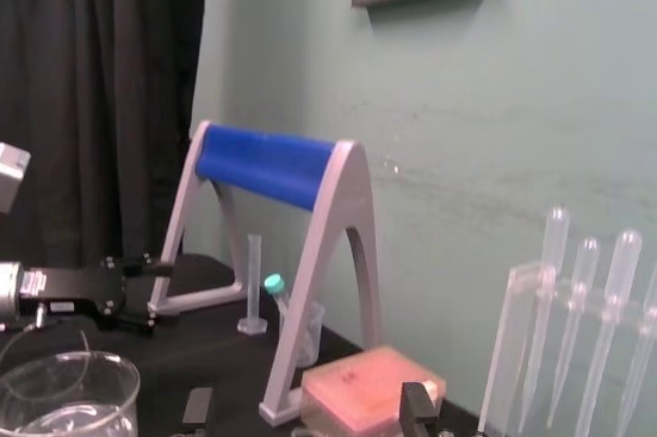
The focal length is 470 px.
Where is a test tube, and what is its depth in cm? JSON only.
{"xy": [253, 324], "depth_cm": 65.1}
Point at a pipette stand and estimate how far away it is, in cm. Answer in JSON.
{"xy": [321, 178], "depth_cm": 45.6}
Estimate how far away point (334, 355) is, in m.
0.595
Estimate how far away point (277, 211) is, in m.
1.185
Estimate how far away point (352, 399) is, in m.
0.418
